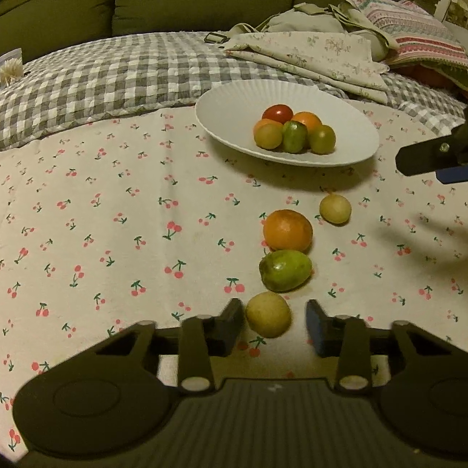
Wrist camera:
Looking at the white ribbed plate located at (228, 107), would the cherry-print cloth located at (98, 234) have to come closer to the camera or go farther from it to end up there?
Farther
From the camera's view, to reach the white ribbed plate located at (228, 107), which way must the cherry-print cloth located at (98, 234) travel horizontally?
Right
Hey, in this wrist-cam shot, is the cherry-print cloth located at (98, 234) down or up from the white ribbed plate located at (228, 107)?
Down
